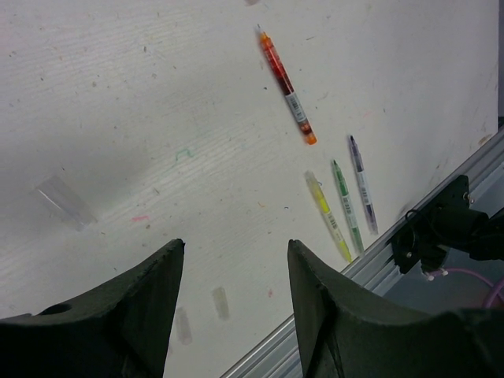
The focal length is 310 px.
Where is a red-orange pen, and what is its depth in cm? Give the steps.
Position in the image: (270, 51)
Endpoints: (258, 25), (312, 144)
Apparent size = sqrt((312 - 258)^2 + (144 - 25)^2) = 131 px
Real size ≈ 12.2 cm
Depth = focal length * real size / apparent size = 310 * 12.2 / 131 = 28.9 cm
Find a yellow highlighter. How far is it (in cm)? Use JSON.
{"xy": [312, 181], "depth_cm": 33.1}
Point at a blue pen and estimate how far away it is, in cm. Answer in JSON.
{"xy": [356, 155], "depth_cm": 36.0}
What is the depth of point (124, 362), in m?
0.075
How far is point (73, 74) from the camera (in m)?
0.200
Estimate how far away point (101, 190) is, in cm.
22.4
